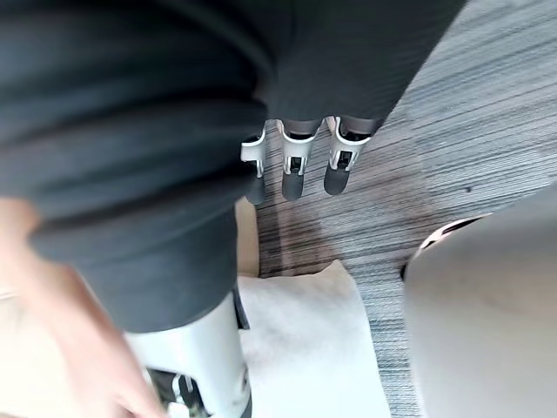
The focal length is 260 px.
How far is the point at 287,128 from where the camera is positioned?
0.441 feet

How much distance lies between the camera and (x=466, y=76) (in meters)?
0.48

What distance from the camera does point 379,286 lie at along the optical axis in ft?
1.64

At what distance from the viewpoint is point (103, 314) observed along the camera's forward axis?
0.531 ft

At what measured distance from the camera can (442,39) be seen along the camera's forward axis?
513 millimetres

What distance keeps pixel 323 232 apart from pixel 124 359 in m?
0.44

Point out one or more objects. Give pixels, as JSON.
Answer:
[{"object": "white cushion", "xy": [304, 340]}]

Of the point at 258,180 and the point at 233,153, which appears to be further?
the point at 258,180

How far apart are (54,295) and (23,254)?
1.17 inches

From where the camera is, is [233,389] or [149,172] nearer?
[149,172]

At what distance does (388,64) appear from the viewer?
72mm

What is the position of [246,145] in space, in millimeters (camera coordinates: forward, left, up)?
(116, 11, 32)

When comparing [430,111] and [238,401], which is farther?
[430,111]

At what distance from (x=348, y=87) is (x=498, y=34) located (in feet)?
2.07

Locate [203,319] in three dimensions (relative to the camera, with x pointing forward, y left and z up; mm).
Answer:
(65, 17, -25)

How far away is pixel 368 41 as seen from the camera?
0.06 meters

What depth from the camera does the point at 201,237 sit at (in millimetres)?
61
